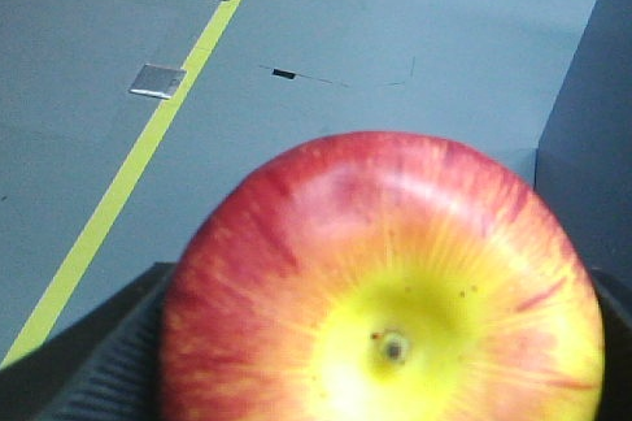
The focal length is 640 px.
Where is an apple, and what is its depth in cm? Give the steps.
Pixel: (382, 315)
Opposite edges: (164, 307), (597, 307)
Span in the image = 597 - 164 = 433 px
Physical span ~ 7.1 cm
Distance from the camera = focal length * physical span / span in the image = 640 * 7.1 / 433 = 10.5 cm
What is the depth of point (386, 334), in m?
0.100
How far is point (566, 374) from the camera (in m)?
0.098
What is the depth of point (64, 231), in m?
1.475
